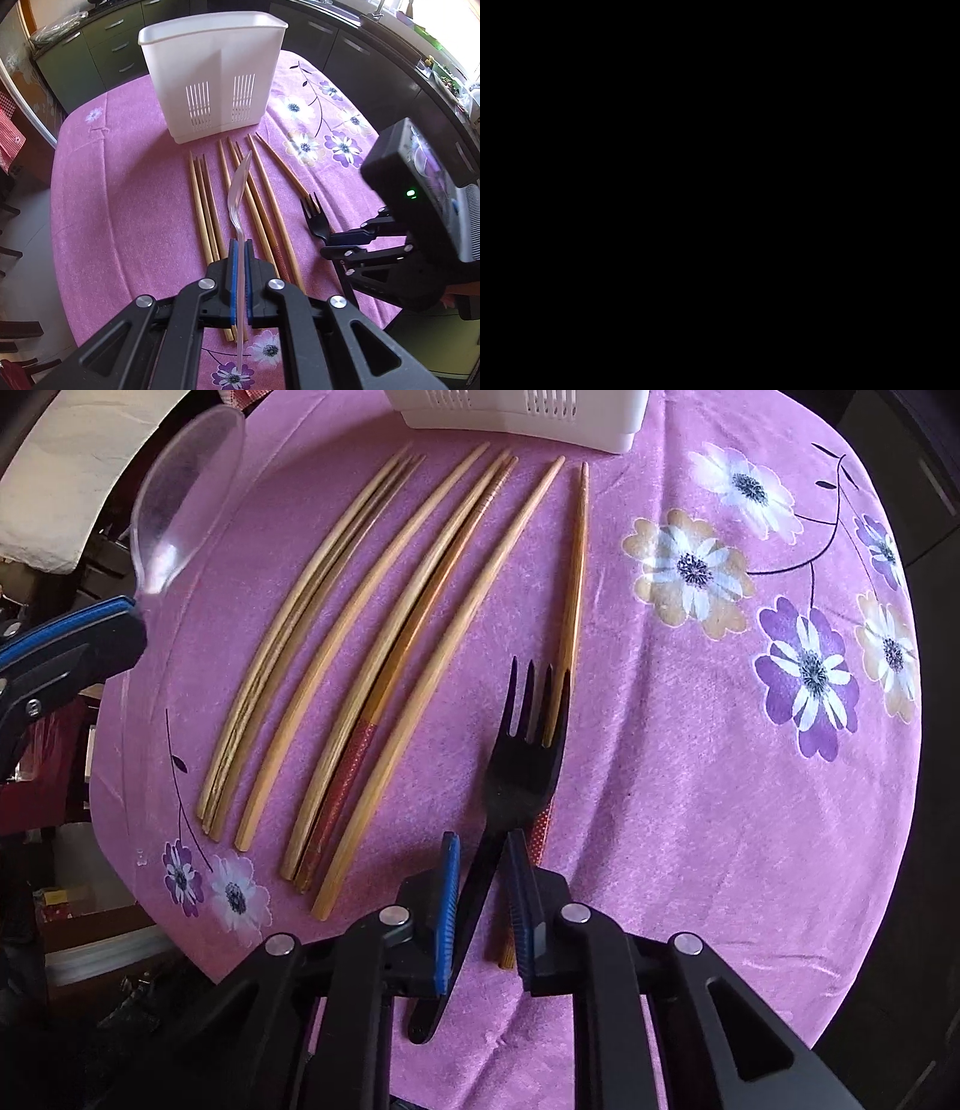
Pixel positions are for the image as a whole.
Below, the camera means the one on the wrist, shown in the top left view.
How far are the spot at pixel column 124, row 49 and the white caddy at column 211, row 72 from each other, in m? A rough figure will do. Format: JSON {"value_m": 1.62}
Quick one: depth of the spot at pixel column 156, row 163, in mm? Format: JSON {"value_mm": 249}
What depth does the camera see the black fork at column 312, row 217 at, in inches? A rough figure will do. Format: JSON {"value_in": 9}
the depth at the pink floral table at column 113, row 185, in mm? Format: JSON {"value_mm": 233}
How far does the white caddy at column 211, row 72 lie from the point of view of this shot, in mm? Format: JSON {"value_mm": 172}
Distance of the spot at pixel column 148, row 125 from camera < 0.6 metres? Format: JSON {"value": true}
